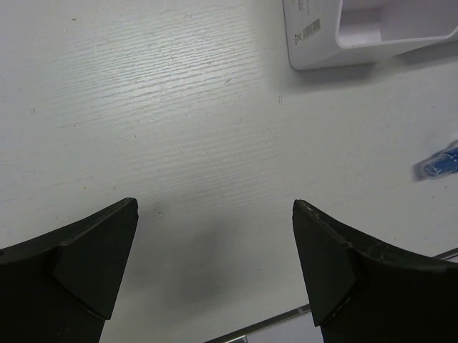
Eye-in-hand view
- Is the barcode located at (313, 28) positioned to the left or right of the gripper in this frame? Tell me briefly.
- Hmm, right.
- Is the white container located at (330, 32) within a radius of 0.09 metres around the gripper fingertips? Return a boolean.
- false
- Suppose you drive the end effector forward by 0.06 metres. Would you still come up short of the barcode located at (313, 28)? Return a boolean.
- true
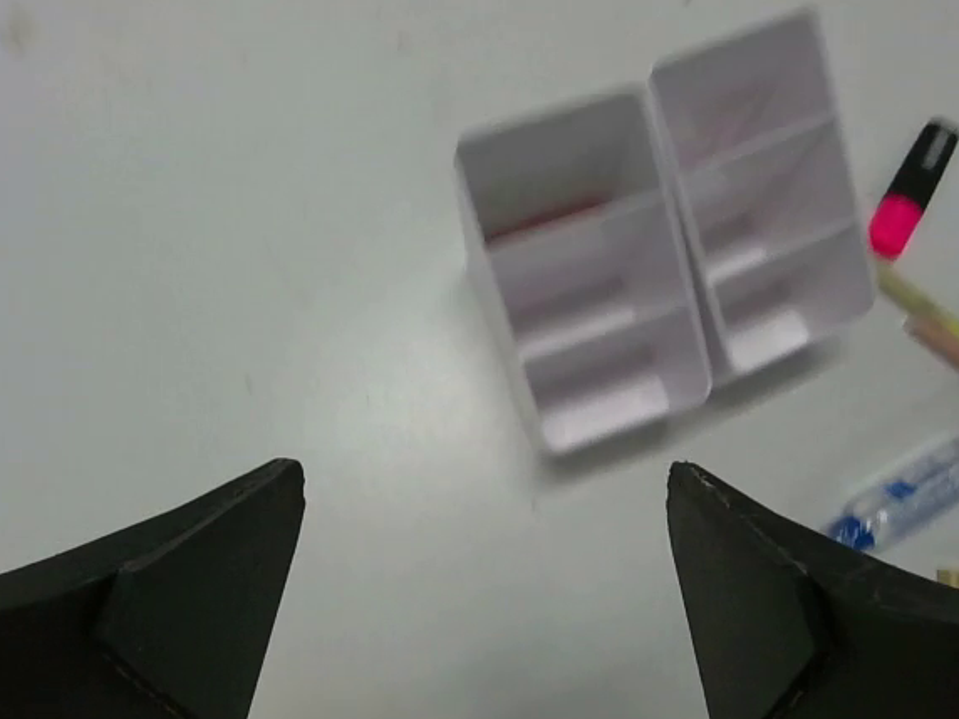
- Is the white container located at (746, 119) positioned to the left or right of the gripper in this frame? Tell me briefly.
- Hmm, right.
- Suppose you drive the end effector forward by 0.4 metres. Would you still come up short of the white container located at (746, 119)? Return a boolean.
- false
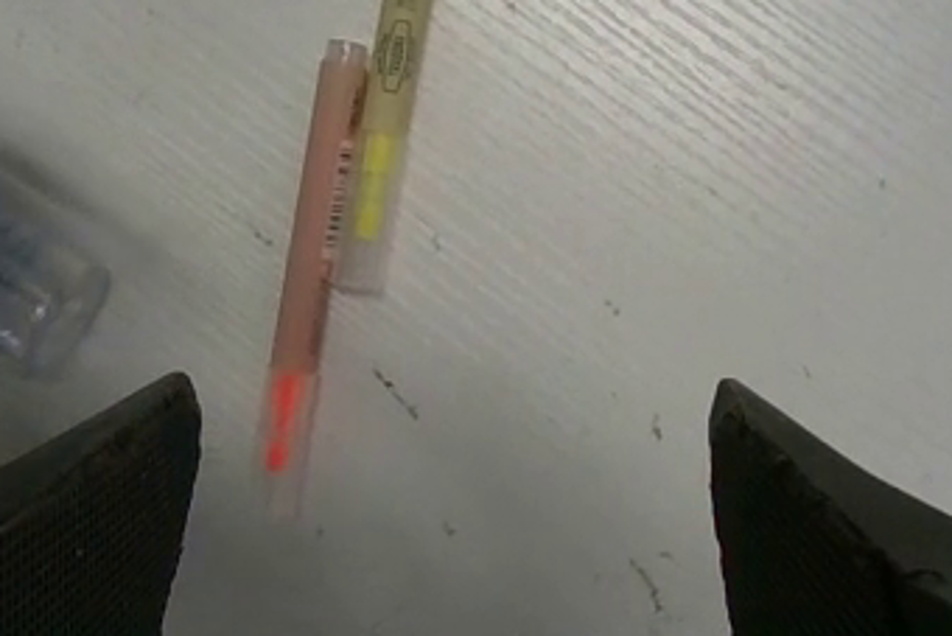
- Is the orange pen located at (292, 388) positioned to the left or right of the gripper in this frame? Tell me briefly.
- Hmm, left.
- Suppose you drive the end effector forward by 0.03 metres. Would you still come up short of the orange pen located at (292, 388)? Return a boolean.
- true
